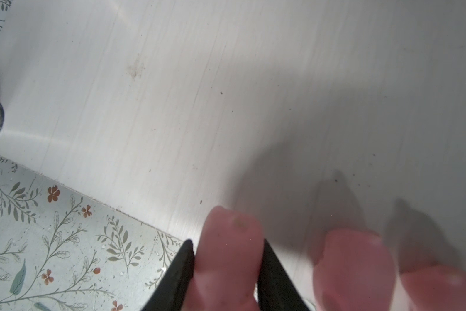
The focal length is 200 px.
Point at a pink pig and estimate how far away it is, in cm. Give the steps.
Pixel: (219, 294)
Opposite edges: (195, 261), (260, 263)
Apparent size = √((260 − 195)² + (263 − 261)²) = 65 px
Actual size ≈ 2.6 cm
Depth = focal length × actual size ÷ apparent size = 200 × 2.6 ÷ 65 = 8.0 cm
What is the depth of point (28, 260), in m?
0.21
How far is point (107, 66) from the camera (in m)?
0.14
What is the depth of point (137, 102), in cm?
13.7
